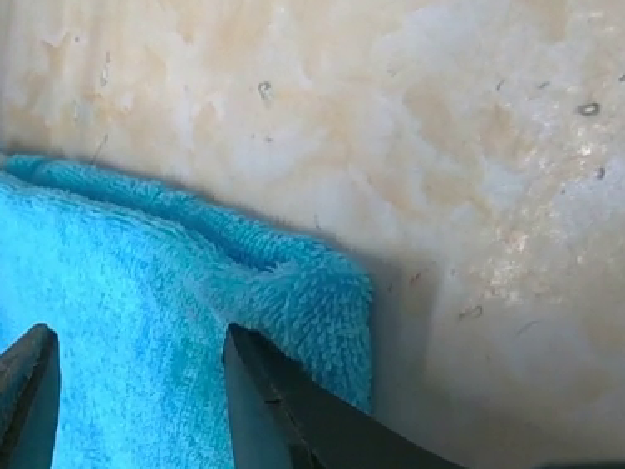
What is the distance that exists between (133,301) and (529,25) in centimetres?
10.5

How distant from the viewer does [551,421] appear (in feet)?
0.348

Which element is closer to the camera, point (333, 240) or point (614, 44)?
point (614, 44)

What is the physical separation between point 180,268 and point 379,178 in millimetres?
51

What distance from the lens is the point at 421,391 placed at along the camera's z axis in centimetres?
12.3

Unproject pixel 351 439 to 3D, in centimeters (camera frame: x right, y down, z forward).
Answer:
(0.4, 2.5, 8.9)

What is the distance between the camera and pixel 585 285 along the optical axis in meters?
0.102

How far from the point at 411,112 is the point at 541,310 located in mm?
37

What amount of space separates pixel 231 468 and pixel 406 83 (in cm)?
8.1

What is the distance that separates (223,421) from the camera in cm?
14.7

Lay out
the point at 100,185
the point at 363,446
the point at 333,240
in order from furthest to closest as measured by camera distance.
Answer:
the point at 100,185 → the point at 333,240 → the point at 363,446

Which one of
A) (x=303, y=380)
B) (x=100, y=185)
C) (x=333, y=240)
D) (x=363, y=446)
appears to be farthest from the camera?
(x=100, y=185)

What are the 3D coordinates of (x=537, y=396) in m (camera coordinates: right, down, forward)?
(0.031, 0.023, 0.108)

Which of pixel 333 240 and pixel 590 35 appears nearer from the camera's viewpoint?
pixel 590 35

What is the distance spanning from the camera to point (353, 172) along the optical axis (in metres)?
0.132

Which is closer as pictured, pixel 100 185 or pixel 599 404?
pixel 599 404

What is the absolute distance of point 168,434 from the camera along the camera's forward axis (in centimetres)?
16.0

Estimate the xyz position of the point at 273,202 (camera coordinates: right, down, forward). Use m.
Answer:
(-0.009, -0.007, 0.150)

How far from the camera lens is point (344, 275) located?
0.129 m

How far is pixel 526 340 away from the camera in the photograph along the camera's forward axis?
10.9cm

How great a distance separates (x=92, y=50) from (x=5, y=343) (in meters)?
0.111

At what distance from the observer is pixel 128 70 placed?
0.194 meters

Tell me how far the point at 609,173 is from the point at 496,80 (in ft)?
0.070
